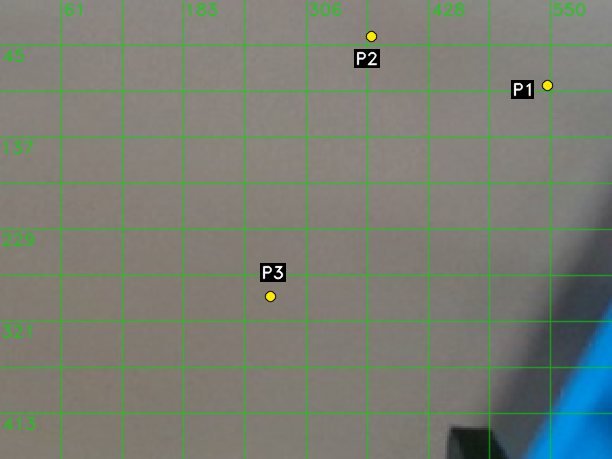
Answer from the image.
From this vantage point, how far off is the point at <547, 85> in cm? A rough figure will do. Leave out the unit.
43
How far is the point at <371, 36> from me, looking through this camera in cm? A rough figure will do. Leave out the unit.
43
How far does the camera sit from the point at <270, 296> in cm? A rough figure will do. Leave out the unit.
47
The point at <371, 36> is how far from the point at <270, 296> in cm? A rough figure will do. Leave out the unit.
14
